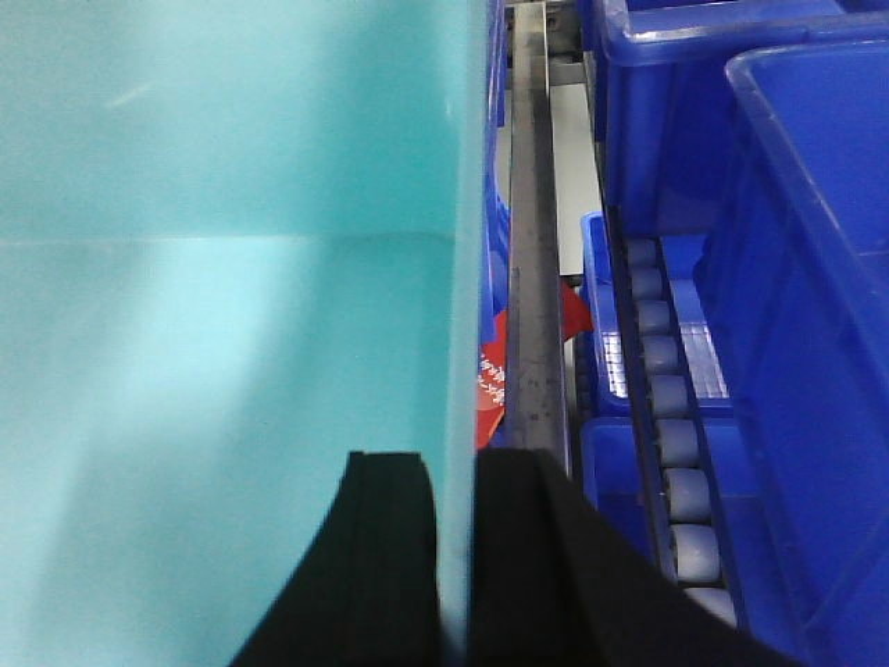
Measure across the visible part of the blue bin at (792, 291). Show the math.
Real size: about 30.7 cm
Endpoints: (792, 47), (792, 592)
Size in the image = 592 - 47 = 545 px
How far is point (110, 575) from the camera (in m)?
0.184
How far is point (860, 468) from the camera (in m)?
0.280
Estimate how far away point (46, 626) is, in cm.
17.9
